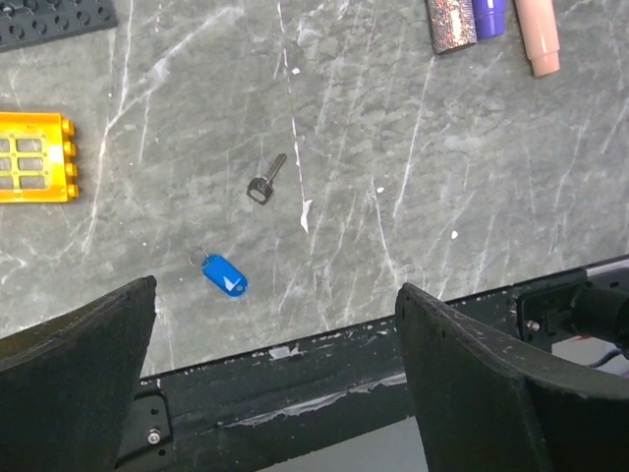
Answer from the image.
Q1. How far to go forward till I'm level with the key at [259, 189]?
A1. Ignoring sideways offset, the key at [259, 189] is ahead of the fingertips along the gripper's pointing direction by 20.4 centimeters.

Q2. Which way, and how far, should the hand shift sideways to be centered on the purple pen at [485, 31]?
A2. Compared with the fingertips, the purple pen at [485, 31] sits off to the side by 20.4 centimeters to the right.

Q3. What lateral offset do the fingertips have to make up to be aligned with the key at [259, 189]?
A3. The side-to-side move that centers the gripper on the key at [259, 189] is 2.5 centimeters to the left.

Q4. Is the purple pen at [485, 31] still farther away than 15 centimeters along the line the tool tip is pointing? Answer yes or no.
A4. Yes

